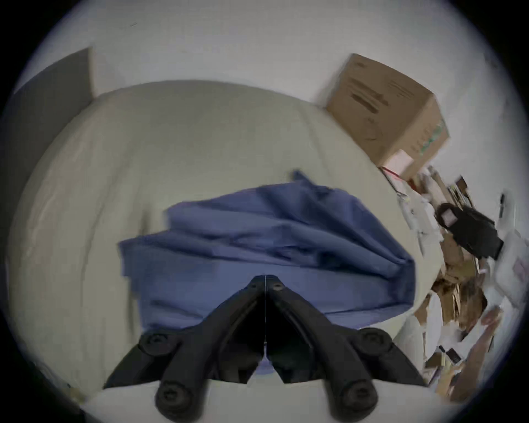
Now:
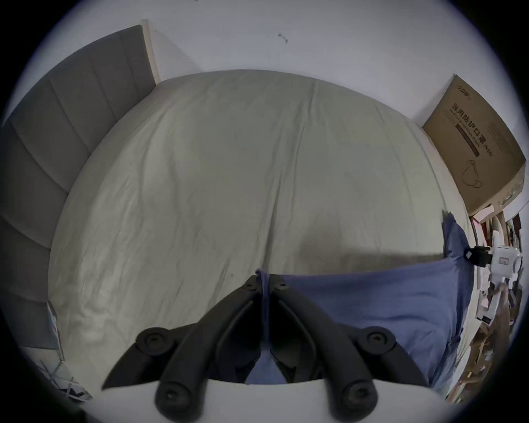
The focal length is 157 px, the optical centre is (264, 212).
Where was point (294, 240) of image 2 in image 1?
[144, 156]
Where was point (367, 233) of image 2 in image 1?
[199, 149]
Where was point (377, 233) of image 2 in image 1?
[210, 149]
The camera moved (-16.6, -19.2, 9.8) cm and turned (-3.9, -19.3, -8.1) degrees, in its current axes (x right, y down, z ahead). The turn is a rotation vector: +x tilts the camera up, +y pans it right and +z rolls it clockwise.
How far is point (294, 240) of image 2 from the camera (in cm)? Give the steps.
Match in image 1: (144, 156)
Lens distortion: too large to triangulate
Estimated depth ≈ 19.3 cm
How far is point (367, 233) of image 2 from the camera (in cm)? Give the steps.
Match in image 1: (199, 149)
Lens distortion: too large to triangulate
Estimated depth ≈ 20.4 cm
